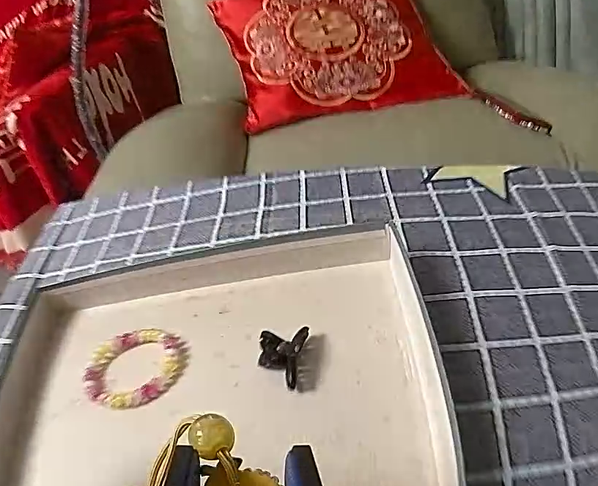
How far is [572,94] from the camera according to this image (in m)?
0.682

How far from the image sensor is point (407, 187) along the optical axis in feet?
1.344

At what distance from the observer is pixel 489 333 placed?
27.2cm

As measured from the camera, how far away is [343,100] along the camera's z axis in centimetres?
77.1

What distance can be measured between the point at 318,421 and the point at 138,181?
0.484m

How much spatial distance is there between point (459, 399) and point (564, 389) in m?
0.072

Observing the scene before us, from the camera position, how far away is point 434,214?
1.225ft

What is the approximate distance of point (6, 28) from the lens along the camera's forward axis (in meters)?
1.172

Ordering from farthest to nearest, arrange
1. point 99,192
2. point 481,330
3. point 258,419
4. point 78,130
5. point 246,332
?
1. point 78,130
2. point 99,192
3. point 246,332
4. point 481,330
5. point 258,419

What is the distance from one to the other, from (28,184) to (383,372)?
2.769 feet

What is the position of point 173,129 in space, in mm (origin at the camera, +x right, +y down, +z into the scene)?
(-210, -205, 752)

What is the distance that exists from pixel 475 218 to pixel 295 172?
0.181m

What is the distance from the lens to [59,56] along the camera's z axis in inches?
37.60

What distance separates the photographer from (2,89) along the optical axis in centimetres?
87.0

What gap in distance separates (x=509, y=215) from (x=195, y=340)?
0.912 ft

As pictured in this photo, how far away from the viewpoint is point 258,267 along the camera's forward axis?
33.2 cm

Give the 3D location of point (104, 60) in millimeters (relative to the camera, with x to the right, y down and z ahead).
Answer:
(-471, -498, 1026)

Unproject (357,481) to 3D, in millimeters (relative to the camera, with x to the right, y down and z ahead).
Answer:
(33, 121, 209)

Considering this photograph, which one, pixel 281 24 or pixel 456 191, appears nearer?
pixel 456 191

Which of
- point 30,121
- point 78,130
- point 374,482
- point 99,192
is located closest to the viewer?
point 374,482

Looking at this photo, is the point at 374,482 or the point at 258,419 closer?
the point at 374,482

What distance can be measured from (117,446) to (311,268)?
18.5 centimetres

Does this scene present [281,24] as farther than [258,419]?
Yes
